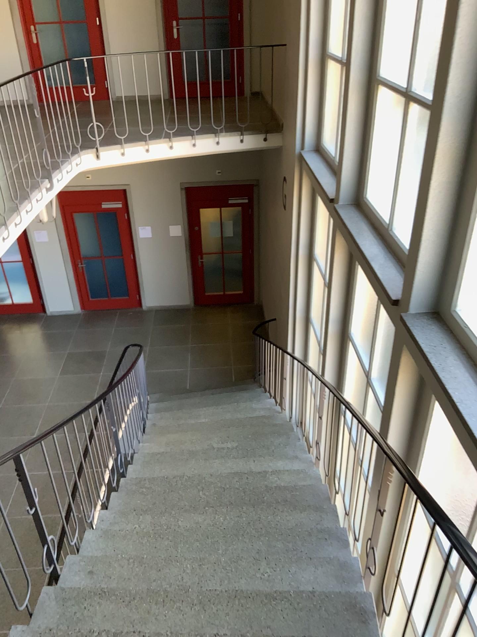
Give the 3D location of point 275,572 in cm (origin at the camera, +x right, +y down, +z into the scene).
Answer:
(20, 139, 284)

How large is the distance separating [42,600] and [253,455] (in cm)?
246

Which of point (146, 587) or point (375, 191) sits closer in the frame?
point (146, 587)

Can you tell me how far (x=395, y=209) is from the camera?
11.0 ft

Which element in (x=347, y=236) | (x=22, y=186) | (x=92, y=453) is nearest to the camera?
(x=92, y=453)

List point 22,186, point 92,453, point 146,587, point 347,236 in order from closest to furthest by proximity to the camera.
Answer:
point 146,587 < point 92,453 < point 347,236 < point 22,186

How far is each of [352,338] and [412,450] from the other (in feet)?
4.63

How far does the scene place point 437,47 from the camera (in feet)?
7.85

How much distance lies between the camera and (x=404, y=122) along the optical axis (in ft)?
10.4

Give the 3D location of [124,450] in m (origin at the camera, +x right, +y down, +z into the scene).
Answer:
(-0.99, 1.21, 4.65)

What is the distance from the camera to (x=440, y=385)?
90.5 inches

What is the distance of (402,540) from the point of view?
2.18m

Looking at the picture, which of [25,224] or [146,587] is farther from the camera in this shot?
[25,224]

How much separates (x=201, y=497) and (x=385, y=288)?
2.02 m

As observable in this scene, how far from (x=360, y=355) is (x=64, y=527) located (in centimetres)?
248

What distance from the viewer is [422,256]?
260 cm

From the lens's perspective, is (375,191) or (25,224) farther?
(25,224)

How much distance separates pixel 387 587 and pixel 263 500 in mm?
1447

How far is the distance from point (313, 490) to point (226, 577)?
51.7 inches

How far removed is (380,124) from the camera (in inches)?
144

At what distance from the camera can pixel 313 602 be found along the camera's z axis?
2.56 meters

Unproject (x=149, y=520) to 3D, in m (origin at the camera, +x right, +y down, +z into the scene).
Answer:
(-0.58, 1.37, 3.50)

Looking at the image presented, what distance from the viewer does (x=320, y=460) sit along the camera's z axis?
4227mm
